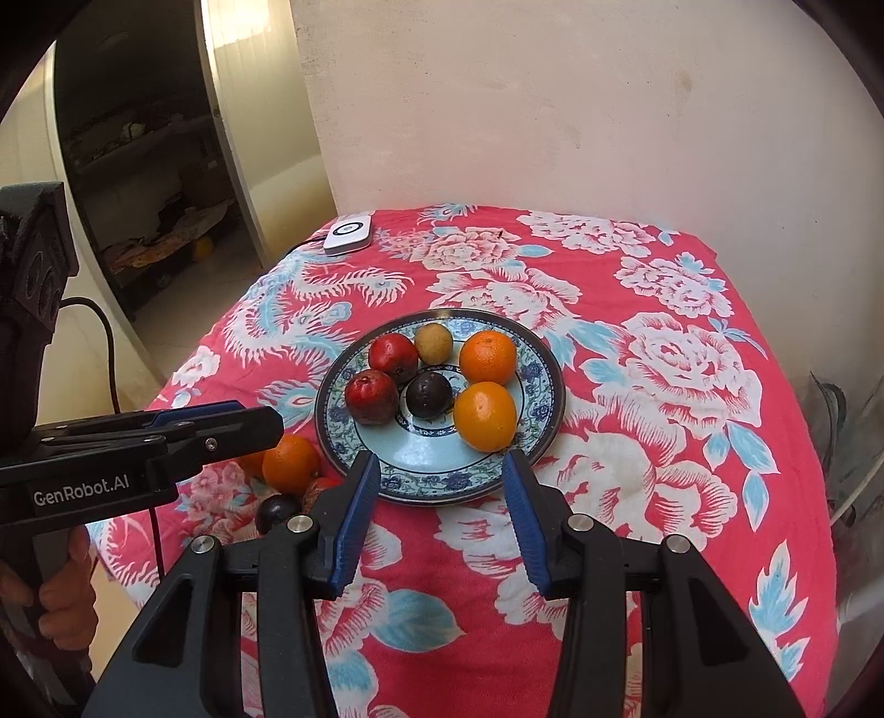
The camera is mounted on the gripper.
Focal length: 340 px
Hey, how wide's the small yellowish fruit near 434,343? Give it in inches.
0.9 in
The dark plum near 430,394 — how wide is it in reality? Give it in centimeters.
2.7 cm
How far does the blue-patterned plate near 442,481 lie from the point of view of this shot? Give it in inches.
6.5 in
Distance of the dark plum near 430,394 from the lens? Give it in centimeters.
18.7 cm
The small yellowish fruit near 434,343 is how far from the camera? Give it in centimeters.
21.5 cm
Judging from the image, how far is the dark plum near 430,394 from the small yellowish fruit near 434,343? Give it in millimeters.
41 mm
